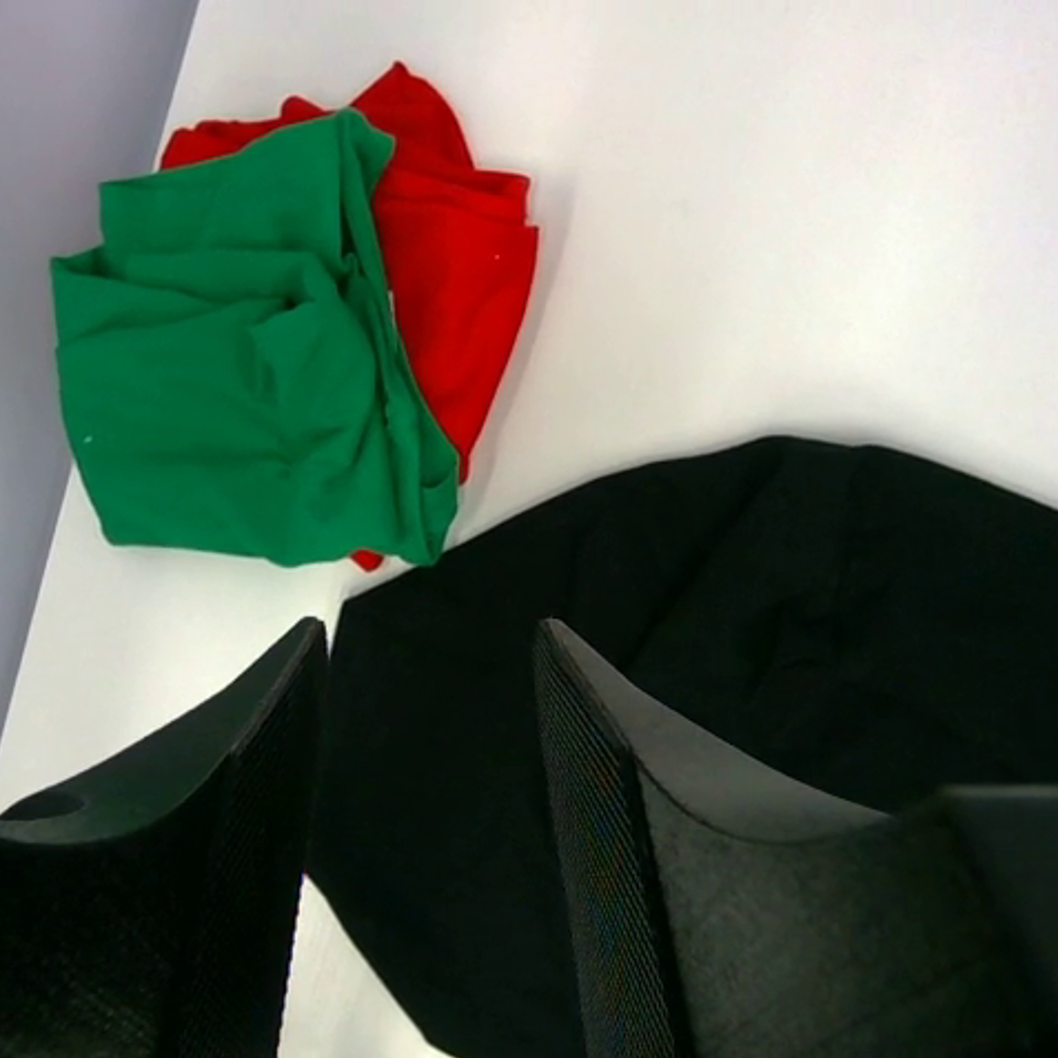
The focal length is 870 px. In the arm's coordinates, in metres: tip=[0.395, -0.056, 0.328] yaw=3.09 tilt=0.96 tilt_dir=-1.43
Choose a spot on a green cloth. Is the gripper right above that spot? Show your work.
Green cloth: pixel (247, 415)
Where the gripper would land: (595, 605)
Error right in the image ≈ -0.176 m
Error up in the image ≈ 0.100 m
Image right, in the arm's axes = (cos(yaw), sin(yaw)) = (cos(3.09), sin(3.09)) = (-0.999, 0.052)
Image up, in the arm's axes = (-sin(yaw), cos(yaw)) = (-0.052, -0.999)
Move = error right × image right + error up × image up = -0.176 × (-0.999, 0.052) + 0.100 × (-0.052, -0.999) = (0.171, -0.109) m
Target = tip + move = (0.395, -0.056) + (0.171, -0.109) = (0.566, -0.165) m
Distance to move = √(0.171² + (-0.109)²) = 0.203 m
Lined up (within 0.02 m)? 0.203 ≥ 0.02, so no
